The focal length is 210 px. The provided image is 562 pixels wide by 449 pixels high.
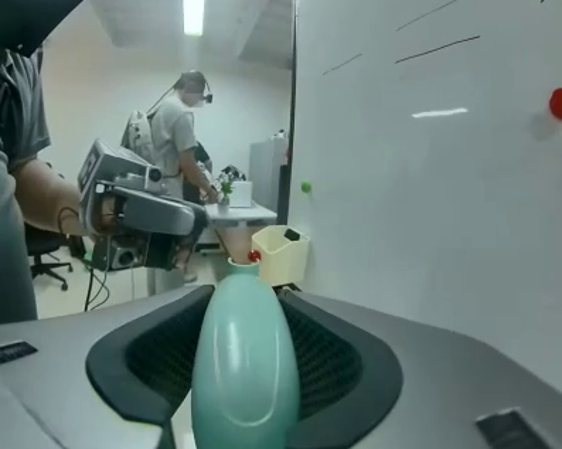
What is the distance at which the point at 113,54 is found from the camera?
6.318ft

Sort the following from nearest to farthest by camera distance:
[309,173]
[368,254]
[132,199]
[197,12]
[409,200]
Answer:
1. [132,199]
2. [409,200]
3. [368,254]
4. [309,173]
5. [197,12]

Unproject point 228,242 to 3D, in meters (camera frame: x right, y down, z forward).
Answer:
(-0.316, 0.118, 1.292)

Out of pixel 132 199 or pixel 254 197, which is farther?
pixel 254 197

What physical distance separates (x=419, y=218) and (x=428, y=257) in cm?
5.7

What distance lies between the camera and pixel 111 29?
1574 mm

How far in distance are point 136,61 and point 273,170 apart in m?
2.696

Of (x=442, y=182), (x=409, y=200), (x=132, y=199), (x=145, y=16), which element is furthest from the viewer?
(x=145, y=16)

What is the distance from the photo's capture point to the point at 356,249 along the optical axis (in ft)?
1.384

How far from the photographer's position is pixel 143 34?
6.465 ft

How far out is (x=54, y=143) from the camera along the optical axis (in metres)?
1.935

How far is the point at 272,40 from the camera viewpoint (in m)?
2.543

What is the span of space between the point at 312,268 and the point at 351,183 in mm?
233

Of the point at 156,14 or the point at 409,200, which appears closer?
the point at 409,200

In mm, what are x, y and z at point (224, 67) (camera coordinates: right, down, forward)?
(-839, -2449, 2683)

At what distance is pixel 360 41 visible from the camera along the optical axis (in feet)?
1.105

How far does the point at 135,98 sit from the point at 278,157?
7.561ft

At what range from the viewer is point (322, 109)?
469 mm

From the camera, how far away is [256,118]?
3.053m

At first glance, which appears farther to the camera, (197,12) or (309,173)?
(197,12)

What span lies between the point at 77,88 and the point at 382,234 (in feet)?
13.021

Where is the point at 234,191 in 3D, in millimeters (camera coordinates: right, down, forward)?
(-504, -346, 2258)

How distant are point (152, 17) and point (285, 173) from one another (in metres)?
3.231
